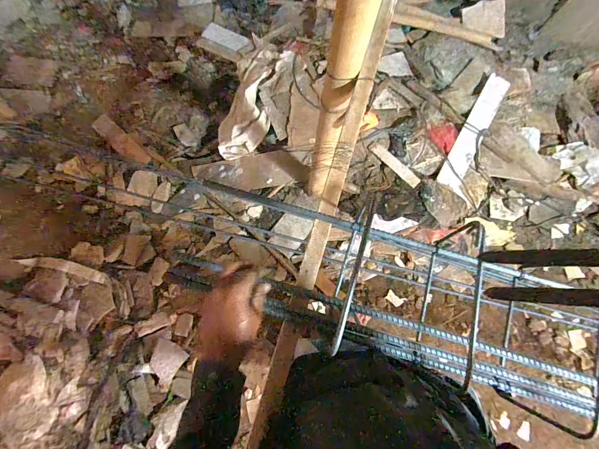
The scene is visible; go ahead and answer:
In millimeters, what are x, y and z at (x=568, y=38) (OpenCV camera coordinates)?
(1311, -909, 1505)

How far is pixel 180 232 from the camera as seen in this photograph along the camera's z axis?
1.462 m

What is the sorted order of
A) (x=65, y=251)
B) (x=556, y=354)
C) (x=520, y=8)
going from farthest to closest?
1. (x=520, y=8)
2. (x=65, y=251)
3. (x=556, y=354)

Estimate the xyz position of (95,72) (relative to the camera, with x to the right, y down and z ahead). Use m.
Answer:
(-1.061, -0.792, 1.579)

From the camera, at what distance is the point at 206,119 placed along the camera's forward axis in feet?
5.144

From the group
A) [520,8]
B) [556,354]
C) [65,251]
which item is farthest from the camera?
[520,8]

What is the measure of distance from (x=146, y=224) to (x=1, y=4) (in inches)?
56.48

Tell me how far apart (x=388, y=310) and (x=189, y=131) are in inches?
50.66

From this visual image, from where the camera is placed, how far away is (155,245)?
57.02 inches

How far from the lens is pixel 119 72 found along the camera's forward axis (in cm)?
160.0

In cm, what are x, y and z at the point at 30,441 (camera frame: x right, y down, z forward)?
(-99.2, 80.3, 112.9)

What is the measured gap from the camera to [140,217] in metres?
1.459

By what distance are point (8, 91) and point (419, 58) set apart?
78.83 inches

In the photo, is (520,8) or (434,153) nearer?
(434,153)

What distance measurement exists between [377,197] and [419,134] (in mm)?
345

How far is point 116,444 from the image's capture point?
3.909ft

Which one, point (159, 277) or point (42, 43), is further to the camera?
point (42, 43)

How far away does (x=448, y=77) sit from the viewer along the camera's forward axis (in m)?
1.440

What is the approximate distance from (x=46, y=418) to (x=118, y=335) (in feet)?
1.199

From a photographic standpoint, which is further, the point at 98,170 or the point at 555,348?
the point at 98,170

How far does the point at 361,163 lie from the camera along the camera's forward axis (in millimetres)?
1389

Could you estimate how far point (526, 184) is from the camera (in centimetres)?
142.7

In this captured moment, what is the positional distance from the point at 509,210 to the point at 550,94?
2.085ft
